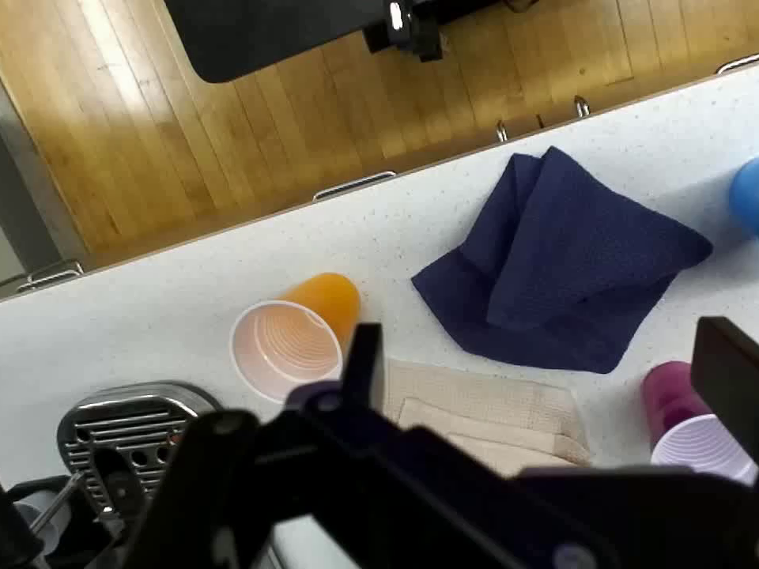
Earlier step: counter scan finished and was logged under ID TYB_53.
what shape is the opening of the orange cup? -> Round, like a circle.
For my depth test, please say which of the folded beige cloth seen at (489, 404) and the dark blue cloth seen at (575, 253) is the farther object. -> Probably the folded beige cloth.
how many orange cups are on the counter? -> There is one orange cup.
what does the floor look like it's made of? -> It looks like wood planks.
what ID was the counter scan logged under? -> The counter scan was logged under TYB_53.
